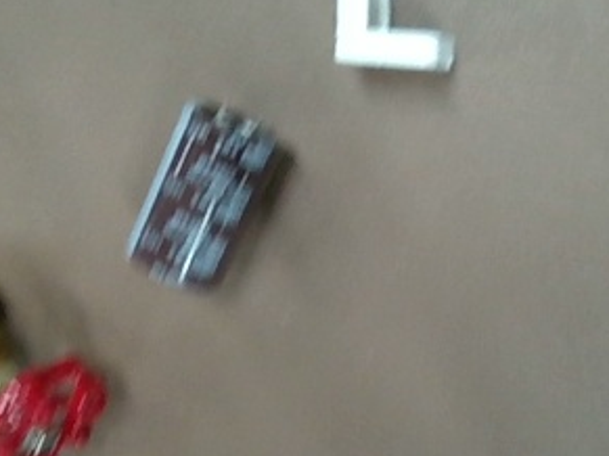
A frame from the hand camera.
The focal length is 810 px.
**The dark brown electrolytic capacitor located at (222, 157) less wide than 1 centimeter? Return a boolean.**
False

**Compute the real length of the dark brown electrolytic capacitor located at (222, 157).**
It measures roughly 5.1 centimeters.

